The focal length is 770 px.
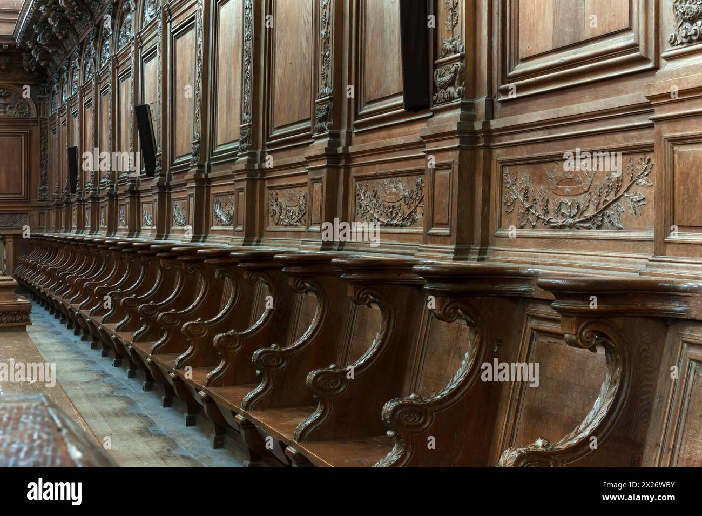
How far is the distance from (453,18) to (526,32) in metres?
0.49

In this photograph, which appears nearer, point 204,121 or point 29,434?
point 29,434

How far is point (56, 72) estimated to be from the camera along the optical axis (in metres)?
16.0

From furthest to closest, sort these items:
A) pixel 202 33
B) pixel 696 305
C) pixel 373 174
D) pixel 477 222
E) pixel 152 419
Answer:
pixel 202 33 > pixel 152 419 > pixel 373 174 > pixel 477 222 > pixel 696 305

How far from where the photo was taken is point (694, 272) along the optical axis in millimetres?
2104

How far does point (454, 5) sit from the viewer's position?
3555 mm

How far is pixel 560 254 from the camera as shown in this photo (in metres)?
2.83

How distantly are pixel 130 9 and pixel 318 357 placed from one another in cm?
814

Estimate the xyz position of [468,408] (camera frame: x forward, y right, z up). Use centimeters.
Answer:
(256, 39, -50)

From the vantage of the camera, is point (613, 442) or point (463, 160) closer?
point (613, 442)

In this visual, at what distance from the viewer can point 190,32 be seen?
25.8 ft

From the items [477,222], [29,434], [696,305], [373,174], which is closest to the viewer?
[29,434]

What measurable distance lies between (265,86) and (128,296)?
2298 mm

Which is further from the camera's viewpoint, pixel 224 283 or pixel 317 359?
pixel 224 283

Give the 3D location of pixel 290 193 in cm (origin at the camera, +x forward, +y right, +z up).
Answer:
(547, -43, 46)

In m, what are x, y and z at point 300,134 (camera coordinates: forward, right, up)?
(5.31, -0.35, 0.86)

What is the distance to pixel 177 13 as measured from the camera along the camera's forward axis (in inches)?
322

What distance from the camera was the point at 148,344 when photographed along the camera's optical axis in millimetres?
5891

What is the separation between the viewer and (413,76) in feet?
12.2

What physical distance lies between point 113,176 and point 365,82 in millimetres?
7725

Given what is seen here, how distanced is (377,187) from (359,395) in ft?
4.83

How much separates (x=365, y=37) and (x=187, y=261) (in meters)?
1.99

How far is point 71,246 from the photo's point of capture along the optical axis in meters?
11.0
